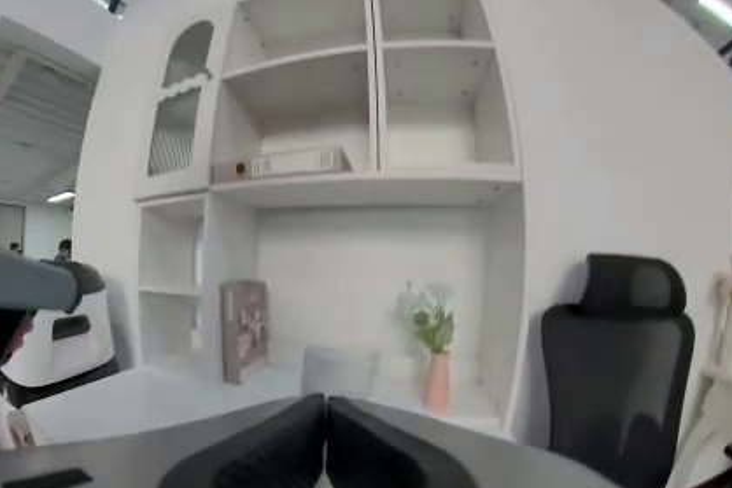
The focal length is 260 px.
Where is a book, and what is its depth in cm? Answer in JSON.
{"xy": [242, 333], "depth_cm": 69.7}
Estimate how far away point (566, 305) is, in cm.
58.6
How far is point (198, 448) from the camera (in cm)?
5.8
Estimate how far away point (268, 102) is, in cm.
73.2
